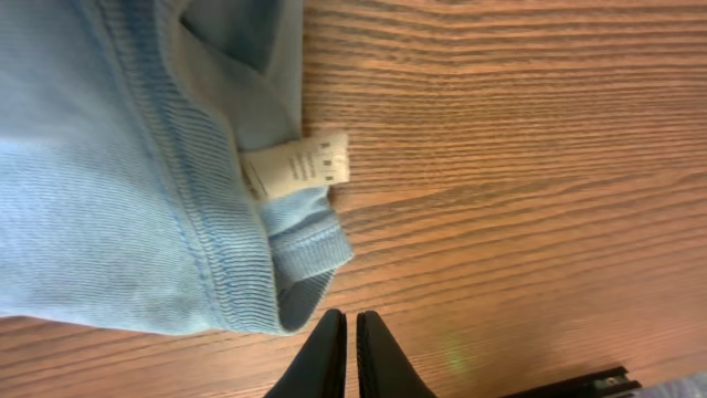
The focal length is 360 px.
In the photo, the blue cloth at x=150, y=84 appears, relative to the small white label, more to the left.
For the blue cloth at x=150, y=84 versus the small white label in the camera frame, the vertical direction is up.
